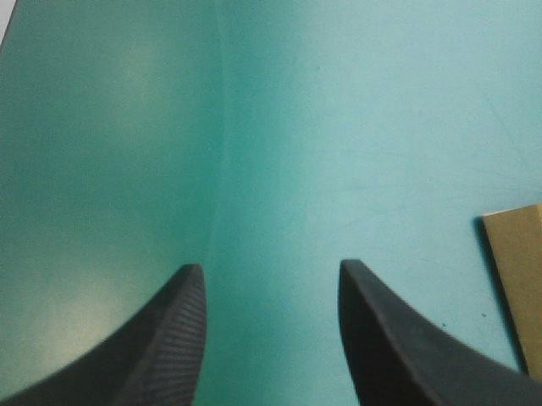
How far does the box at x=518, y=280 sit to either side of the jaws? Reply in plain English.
Something like 16.7 cm to the right.
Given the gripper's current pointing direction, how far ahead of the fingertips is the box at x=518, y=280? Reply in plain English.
13.9 cm more.
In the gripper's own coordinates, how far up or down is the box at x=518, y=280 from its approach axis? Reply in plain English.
Shift 9.0 cm down.
